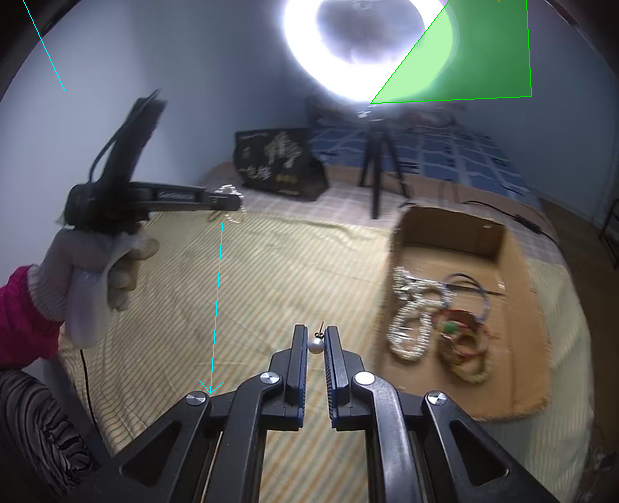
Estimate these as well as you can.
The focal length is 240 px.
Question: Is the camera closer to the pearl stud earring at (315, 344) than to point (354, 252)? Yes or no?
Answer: yes

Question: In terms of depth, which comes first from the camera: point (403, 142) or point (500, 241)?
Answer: point (500, 241)

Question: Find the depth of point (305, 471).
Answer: 15.2 centimeters

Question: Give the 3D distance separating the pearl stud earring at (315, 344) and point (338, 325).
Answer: 15.0 centimeters

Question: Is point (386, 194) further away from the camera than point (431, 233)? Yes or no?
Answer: yes

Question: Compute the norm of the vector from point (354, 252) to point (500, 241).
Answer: 22.7 centimeters

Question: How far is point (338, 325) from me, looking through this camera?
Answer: 25.9 centimeters

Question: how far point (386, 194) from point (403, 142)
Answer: 51.7 centimeters

